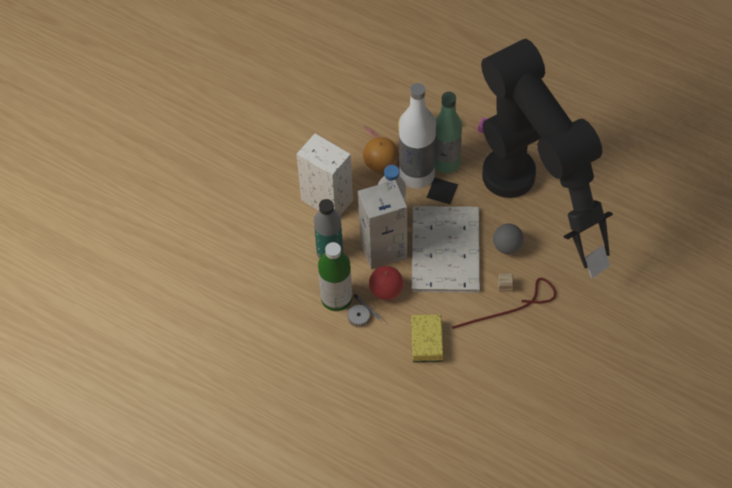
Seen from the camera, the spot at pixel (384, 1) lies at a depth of 3.8 m.
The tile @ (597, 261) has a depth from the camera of 3.3 m.
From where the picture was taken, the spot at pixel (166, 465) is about 3.2 m away.
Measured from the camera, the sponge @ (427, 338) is 3.3 m away.
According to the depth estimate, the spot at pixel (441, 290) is 3.4 m from the camera.
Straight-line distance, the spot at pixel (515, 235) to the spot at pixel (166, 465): 0.8 m.
